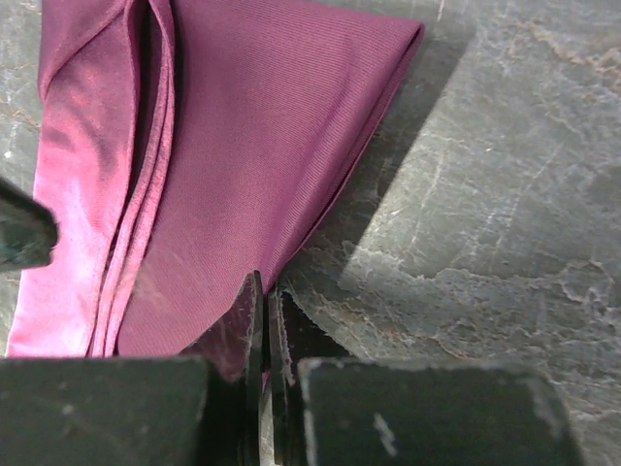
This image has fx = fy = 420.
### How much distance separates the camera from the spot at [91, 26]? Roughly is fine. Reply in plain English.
Relative to the camera, the spot at [91, 26] sits at a depth of 17 centimeters.

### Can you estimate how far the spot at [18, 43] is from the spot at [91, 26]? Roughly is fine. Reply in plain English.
The distance from the spot at [91, 26] to the spot at [18, 43] is 8 centimeters.

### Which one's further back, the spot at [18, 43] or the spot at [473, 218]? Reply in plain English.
Of the spot at [18, 43] and the spot at [473, 218], the more distant from the viewpoint is the spot at [18, 43].

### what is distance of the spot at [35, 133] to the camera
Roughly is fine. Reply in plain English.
The spot at [35, 133] lies at roughly 22 centimeters from the camera.

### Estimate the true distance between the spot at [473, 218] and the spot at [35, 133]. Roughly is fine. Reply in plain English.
The direct distance between the spot at [473, 218] and the spot at [35, 133] works out to 23 centimeters.

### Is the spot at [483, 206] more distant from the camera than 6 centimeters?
Yes.

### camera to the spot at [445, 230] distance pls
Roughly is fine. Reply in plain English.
From the lens, the spot at [445, 230] is about 12 centimeters away.

